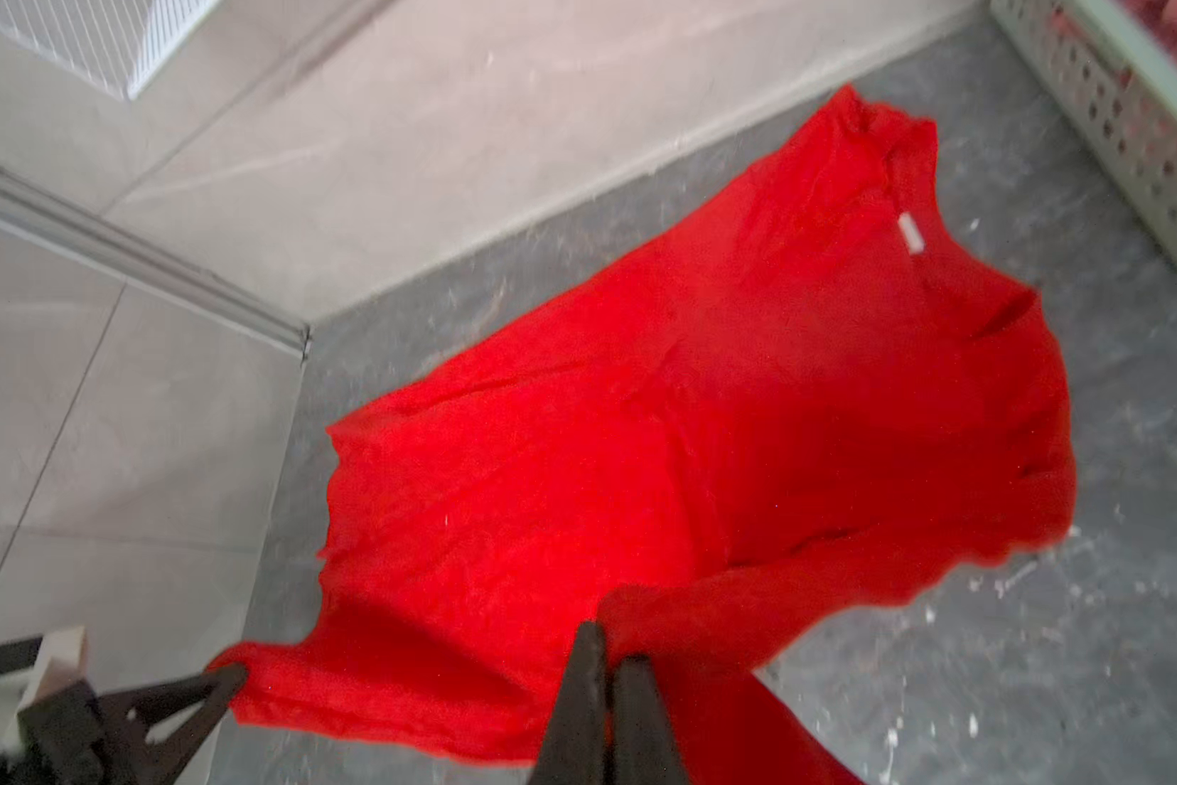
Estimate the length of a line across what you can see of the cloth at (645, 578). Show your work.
Real size ≈ 48.5 cm
Opposite edges: (399, 742), (1041, 318)
Size in pixels = √((1041 - 399)² + (742 - 318)²) = 769 px
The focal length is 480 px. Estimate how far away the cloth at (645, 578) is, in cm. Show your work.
Depth = focal length · real size / size in pixels = 480 · 48.5 / 769 = 30.3 cm
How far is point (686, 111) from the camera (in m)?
0.450
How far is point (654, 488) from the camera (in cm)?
34.8
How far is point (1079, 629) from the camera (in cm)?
22.5
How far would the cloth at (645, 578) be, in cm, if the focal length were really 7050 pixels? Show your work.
Depth = focal length · real size / size in pixels = 7050 · 48.5 / 769 = 444.6 cm
